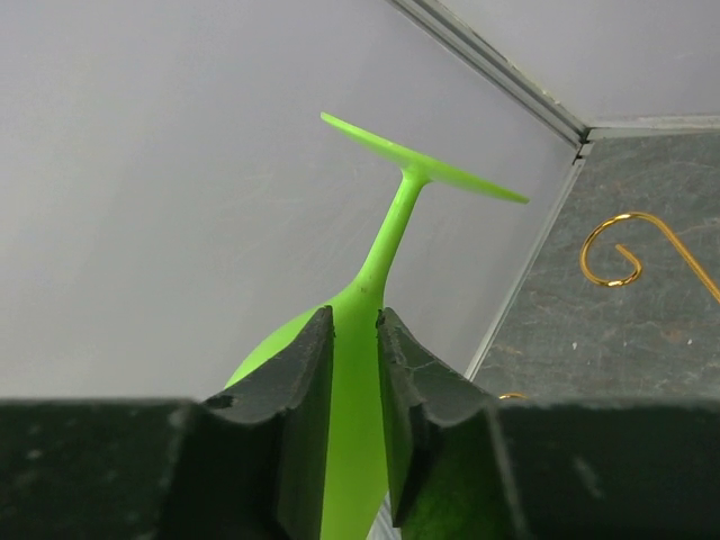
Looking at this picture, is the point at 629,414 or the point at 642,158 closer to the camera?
the point at 629,414

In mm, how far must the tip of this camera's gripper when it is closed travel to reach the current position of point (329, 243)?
552

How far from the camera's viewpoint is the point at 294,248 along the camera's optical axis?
678 millimetres

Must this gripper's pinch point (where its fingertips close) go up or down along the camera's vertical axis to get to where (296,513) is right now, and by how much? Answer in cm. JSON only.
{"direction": "down", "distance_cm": 2.4}

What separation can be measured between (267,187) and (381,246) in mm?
515

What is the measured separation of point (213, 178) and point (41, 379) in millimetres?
362

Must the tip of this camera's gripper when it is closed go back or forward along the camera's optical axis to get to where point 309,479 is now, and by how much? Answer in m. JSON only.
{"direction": "back", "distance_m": 0.066}

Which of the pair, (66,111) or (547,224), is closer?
(66,111)

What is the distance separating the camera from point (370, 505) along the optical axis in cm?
15.7

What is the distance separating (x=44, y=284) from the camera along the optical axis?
56.8cm

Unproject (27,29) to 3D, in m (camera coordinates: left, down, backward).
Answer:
(0.382, -0.278, -0.501)

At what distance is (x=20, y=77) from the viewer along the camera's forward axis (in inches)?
20.04

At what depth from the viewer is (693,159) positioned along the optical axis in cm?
57.3

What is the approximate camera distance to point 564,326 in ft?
2.112

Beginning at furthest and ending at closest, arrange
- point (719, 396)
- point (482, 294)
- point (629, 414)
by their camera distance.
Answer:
point (482, 294) > point (719, 396) > point (629, 414)

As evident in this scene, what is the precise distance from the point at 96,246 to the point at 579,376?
672 mm

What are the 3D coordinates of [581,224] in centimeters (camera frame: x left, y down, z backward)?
(-35.0, -7.4, -69.1)

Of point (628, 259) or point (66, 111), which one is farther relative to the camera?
point (628, 259)

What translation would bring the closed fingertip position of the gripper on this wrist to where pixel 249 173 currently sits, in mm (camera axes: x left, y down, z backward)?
(156, -157, -479)

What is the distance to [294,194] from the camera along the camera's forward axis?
658 mm

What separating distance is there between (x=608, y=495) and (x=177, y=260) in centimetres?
65.1

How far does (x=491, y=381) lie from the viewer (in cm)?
72.3

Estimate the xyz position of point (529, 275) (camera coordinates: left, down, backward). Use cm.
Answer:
(-28.9, 0.6, -74.6)

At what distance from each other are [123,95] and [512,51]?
0.557 meters

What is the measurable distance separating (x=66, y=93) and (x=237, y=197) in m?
0.235

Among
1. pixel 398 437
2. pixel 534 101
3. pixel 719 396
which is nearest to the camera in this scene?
pixel 398 437

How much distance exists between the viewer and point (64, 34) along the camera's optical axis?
0.514 meters
